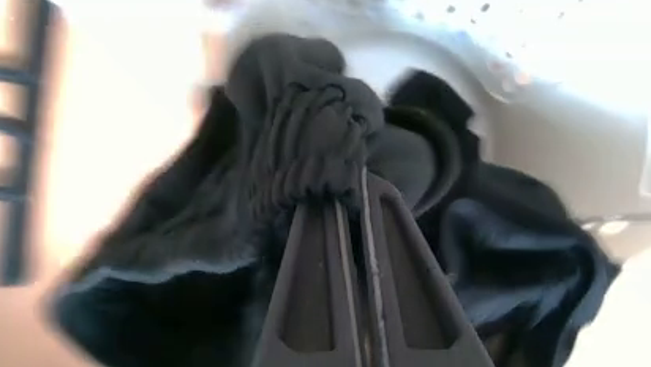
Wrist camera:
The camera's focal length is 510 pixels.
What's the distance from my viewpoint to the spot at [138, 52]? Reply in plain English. The spot at [138, 52] sits about 0.745 meters away.
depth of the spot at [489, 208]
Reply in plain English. Depth: 0.421 meters.
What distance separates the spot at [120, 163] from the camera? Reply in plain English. It's 0.719 meters away.
